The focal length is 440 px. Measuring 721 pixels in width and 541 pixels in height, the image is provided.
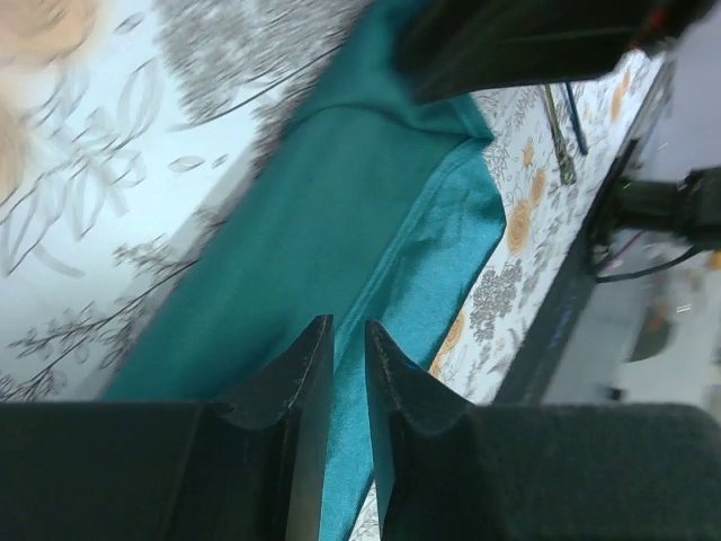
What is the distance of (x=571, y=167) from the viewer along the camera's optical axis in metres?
0.40

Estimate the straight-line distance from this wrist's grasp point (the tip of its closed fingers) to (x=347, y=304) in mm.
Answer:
40

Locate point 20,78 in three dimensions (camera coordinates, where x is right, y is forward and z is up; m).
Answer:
(-0.075, 0.098, 0.044)

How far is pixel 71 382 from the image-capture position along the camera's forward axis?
0.388ft

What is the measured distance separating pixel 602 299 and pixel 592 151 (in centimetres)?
25.3

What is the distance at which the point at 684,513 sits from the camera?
0.03 meters

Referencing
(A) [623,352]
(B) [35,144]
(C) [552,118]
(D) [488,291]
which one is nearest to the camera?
(B) [35,144]

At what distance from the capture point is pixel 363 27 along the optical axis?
165 millimetres

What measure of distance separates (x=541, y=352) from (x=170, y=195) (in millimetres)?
404

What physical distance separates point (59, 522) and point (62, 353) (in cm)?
10.4

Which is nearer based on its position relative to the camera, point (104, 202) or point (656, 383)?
point (104, 202)

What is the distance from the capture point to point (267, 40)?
0.14m

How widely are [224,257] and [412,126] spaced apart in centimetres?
10.5

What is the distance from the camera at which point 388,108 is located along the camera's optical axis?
0.592ft

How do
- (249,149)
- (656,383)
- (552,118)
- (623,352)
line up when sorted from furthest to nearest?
(656,383) > (623,352) > (552,118) > (249,149)

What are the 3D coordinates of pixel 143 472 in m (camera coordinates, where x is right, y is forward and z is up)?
(-0.014, 0.030, -0.014)

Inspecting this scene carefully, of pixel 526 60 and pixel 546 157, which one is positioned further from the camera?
pixel 546 157

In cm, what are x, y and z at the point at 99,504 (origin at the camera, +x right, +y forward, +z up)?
(-1.7, 2.9, -1.5)

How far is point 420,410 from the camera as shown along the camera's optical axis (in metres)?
0.07

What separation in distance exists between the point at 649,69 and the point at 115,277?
0.68 metres

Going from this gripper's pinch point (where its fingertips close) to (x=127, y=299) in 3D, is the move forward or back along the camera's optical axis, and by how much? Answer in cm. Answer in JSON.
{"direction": "back", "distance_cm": 2.4}

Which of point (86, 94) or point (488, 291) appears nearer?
point (86, 94)

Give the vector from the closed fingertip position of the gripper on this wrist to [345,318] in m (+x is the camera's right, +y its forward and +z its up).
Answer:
(-0.001, 0.041, -0.001)

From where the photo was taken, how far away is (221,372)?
0.15 m

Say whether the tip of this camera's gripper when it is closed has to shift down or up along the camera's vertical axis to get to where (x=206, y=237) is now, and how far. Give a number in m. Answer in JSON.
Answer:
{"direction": "up", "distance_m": 0.030}

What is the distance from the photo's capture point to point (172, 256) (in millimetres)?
133

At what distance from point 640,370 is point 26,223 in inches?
50.12
